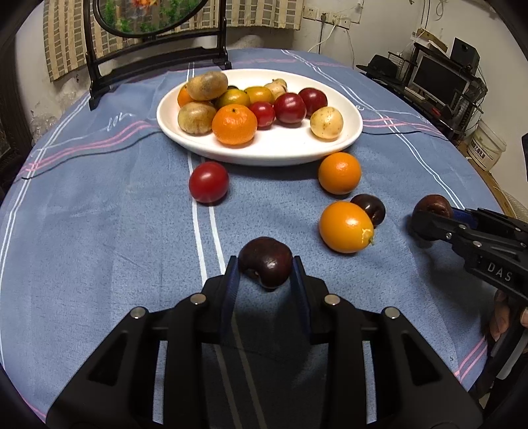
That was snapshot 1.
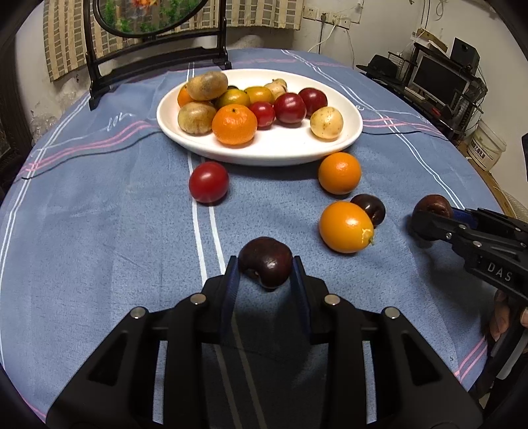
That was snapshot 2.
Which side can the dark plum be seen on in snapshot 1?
right
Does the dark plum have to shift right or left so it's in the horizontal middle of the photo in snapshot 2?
left
